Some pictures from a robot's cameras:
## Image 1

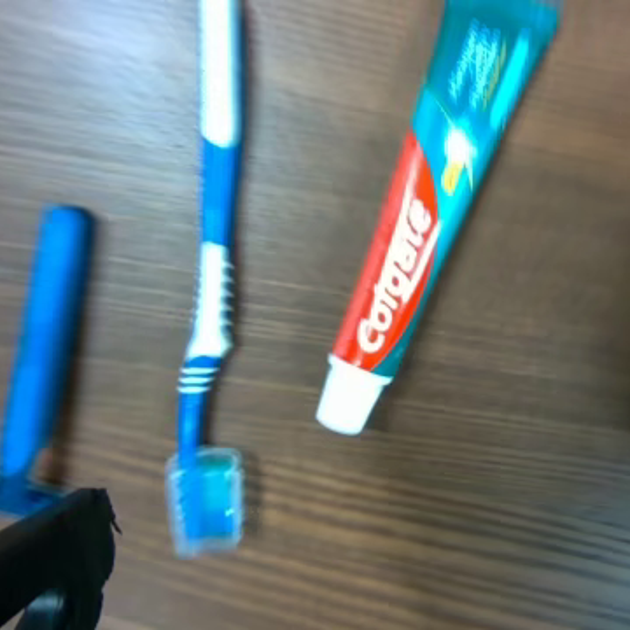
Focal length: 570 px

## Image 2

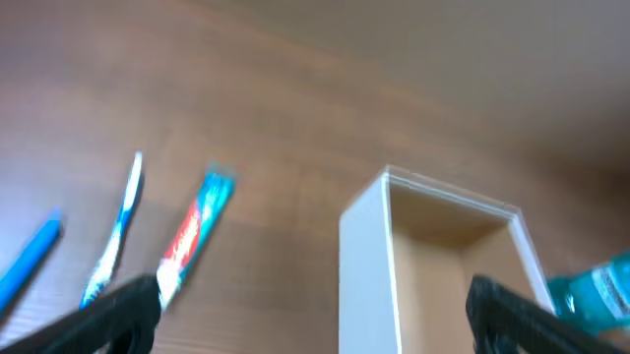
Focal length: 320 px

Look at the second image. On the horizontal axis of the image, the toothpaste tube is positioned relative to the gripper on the left.
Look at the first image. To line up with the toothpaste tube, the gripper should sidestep right.
